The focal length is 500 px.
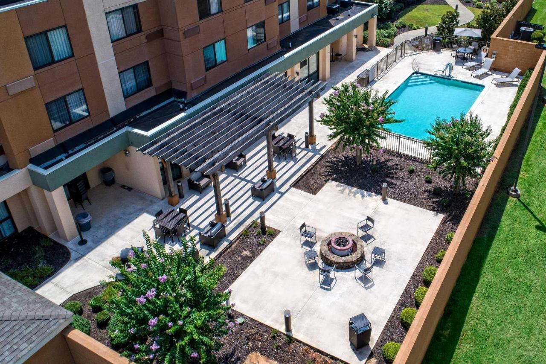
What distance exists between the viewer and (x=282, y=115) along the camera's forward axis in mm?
23750

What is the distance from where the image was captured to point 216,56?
2523 cm

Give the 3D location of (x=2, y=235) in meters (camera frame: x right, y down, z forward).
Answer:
(-11.47, 2.28, 21.22)

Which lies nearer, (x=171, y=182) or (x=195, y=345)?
(x=195, y=345)

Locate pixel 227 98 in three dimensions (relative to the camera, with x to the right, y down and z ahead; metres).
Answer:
(-2.20, -4.06, 24.42)

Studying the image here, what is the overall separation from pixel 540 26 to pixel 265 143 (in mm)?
26722

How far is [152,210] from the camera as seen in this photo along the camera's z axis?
23.4m

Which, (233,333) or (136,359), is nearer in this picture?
(136,359)

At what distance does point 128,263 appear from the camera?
1596cm

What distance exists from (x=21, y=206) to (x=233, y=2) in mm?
13748

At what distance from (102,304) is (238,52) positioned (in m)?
15.6

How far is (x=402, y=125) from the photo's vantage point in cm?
3031

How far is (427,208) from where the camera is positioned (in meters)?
22.6

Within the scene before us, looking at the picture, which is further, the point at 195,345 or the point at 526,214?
the point at 526,214

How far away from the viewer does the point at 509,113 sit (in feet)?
97.1

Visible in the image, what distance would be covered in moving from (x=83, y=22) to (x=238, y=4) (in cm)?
816

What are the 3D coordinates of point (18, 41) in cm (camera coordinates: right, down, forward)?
(-930, -512, 1827)

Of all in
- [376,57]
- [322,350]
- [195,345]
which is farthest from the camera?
[376,57]

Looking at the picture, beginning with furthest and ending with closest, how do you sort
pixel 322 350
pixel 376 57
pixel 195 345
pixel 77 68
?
1. pixel 376 57
2. pixel 77 68
3. pixel 322 350
4. pixel 195 345

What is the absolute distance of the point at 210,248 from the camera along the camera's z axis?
21.1 metres

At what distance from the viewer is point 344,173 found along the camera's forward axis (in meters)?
25.4

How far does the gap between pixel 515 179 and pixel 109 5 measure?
791 inches

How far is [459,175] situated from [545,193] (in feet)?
16.7
